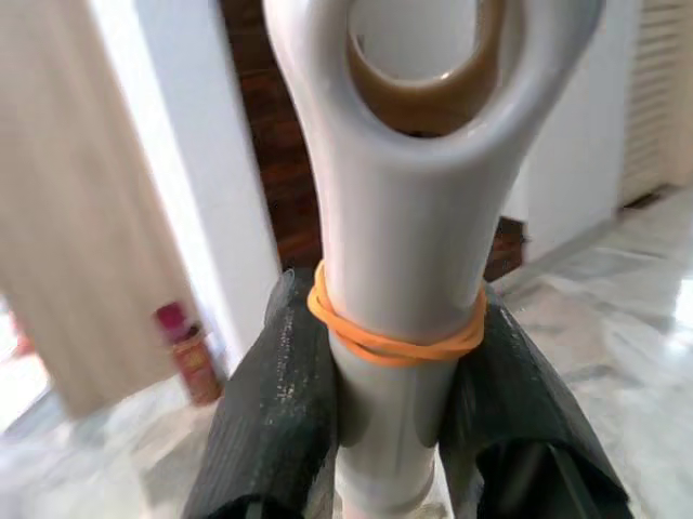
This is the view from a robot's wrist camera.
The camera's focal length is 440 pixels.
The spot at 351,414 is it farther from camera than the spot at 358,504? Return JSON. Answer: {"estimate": false}
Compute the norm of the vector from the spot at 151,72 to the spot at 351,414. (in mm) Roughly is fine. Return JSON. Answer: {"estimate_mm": 877}
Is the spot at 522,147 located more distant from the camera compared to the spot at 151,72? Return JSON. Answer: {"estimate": false}
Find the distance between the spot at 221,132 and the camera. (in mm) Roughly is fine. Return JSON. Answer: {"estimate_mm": 858}
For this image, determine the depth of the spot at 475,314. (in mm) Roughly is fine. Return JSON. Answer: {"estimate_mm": 62}
